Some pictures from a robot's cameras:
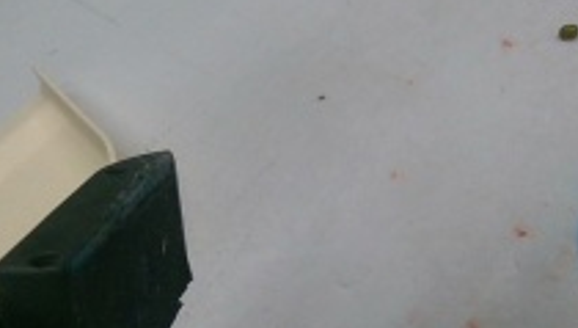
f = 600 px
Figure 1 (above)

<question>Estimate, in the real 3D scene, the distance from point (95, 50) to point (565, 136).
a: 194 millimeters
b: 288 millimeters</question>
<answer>a</answer>
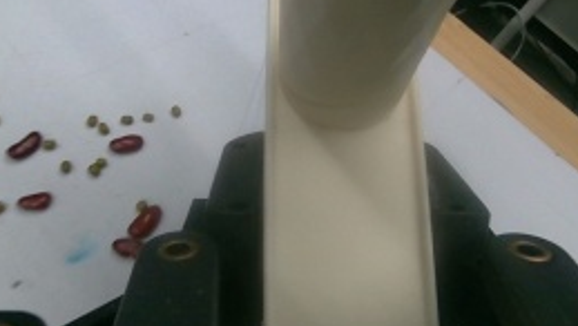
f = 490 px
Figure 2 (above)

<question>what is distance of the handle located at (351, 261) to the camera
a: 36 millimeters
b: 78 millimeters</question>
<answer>b</answer>
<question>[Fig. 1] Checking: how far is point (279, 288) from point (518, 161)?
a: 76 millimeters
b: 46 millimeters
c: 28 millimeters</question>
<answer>a</answer>
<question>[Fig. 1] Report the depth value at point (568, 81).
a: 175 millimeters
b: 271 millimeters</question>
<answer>a</answer>
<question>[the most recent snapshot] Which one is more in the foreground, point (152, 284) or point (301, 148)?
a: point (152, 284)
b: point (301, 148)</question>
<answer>a</answer>
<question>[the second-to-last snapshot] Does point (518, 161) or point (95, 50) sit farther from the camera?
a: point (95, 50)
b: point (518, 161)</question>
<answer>a</answer>
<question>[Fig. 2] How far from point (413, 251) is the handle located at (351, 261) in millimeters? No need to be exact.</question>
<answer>10 millimeters.</answer>
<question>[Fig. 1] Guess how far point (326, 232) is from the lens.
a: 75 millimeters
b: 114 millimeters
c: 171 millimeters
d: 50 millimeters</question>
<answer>c</answer>
